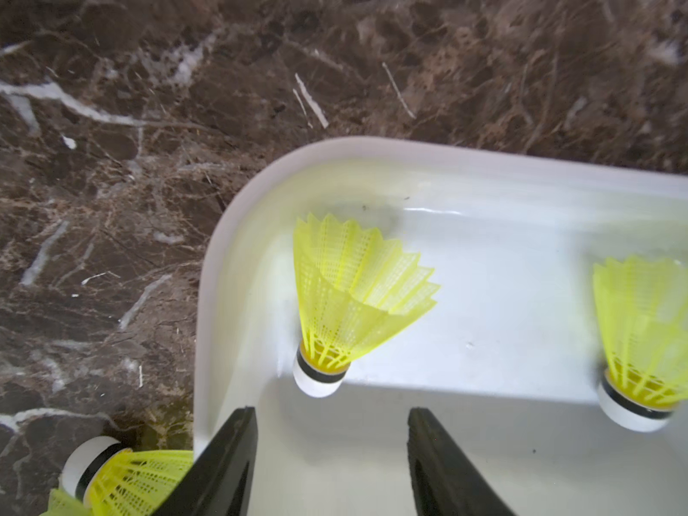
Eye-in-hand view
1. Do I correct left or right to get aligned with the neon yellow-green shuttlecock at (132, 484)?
left
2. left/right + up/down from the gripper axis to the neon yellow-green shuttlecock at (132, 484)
left 9.7 centimetres, then down 6.8 centimetres
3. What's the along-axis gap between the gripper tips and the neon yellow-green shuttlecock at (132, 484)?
1.7 centimetres
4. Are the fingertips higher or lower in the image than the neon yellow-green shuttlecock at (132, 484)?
higher
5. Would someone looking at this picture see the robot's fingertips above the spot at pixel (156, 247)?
no
